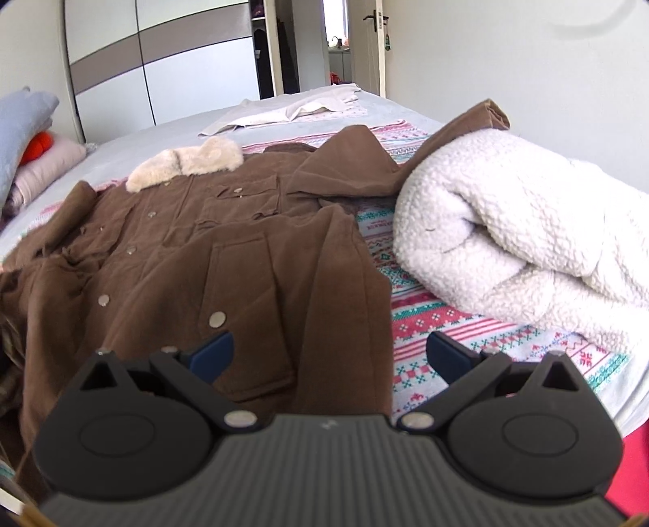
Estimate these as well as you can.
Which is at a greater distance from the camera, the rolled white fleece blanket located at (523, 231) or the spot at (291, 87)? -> spot at (291, 87)
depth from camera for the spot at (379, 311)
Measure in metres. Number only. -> 0.175
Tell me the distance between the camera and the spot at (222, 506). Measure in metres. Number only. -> 0.034
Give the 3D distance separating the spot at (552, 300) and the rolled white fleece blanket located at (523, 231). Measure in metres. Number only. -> 0.063
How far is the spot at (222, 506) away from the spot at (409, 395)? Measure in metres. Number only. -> 0.175
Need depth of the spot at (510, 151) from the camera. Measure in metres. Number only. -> 0.160
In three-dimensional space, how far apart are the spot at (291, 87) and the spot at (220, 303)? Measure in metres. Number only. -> 3.941
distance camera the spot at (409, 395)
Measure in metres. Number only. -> 0.185
